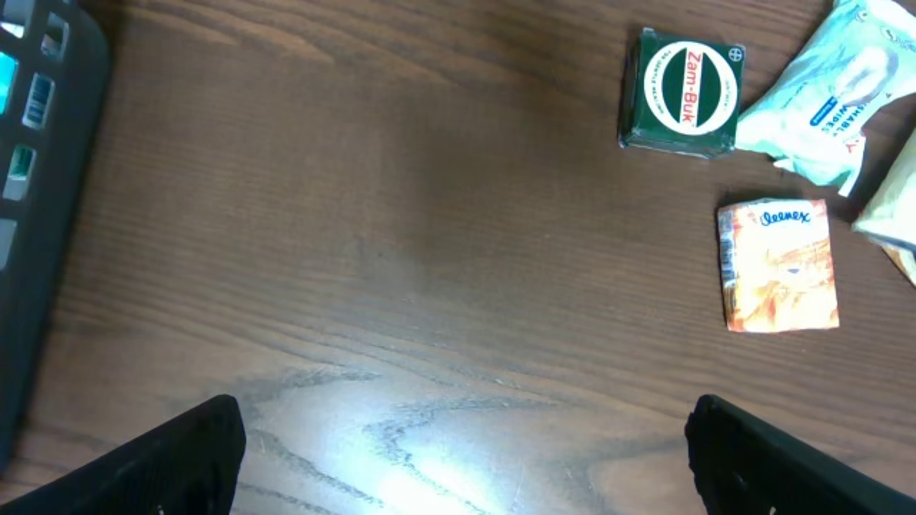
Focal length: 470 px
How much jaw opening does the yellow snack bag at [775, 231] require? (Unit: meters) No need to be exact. 0.06 m
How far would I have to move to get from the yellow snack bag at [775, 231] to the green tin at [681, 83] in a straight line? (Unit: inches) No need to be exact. 4 in
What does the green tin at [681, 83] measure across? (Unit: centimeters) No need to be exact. 6 cm
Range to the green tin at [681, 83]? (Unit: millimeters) 265 mm
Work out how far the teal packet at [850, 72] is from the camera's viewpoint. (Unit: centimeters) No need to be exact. 26 cm
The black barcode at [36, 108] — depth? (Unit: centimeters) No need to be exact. 23 cm
